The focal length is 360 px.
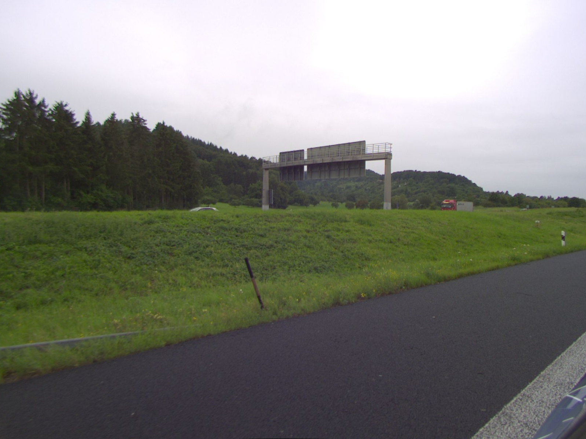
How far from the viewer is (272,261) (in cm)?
1046

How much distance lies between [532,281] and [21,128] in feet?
194

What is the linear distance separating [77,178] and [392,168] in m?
52.2

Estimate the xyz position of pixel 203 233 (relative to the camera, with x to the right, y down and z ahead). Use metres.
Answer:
(-2.83, 0.44, 11.51)

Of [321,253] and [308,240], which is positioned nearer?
[321,253]

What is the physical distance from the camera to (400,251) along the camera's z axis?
14.5 m

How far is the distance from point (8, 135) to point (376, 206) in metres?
46.6

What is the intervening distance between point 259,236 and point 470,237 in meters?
13.5

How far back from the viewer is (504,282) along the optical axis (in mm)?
8516

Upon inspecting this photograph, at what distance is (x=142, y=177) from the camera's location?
73.0 m

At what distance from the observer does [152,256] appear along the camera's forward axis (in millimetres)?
9046

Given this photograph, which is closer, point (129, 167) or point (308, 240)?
point (308, 240)

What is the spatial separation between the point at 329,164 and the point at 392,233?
29.2m

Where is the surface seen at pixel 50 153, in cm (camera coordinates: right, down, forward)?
(-3429, -896, 5071)

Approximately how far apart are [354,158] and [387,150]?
408 centimetres

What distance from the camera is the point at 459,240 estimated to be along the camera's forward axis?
19.2m

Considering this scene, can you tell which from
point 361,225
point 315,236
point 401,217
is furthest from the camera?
point 401,217

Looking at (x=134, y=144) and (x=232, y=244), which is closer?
(x=232, y=244)

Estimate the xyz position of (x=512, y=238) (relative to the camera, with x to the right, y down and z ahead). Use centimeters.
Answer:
(1380, 113, 2312)

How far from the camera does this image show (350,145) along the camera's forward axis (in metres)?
43.5

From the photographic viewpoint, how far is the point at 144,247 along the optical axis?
9.27 metres

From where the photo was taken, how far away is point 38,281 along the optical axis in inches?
269

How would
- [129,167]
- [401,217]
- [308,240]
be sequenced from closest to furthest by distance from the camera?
[308,240]
[401,217]
[129,167]
